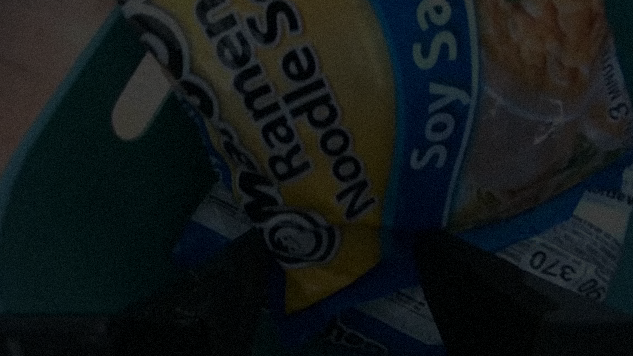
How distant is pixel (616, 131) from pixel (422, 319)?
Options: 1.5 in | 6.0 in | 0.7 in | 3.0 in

3.0 in

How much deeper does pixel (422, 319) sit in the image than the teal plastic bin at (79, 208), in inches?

1.0 in

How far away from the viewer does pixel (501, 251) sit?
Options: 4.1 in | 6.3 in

4.1 in

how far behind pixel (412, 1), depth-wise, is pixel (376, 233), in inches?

0.8 in

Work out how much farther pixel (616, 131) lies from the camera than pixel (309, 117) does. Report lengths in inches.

1.1 in

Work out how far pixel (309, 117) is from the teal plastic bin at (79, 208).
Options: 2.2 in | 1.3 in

2.2 in

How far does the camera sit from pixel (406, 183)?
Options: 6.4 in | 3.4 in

3.4 in

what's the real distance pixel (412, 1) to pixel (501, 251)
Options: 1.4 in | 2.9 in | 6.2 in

2.9 in

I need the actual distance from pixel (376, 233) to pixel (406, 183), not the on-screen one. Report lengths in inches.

0.6 in

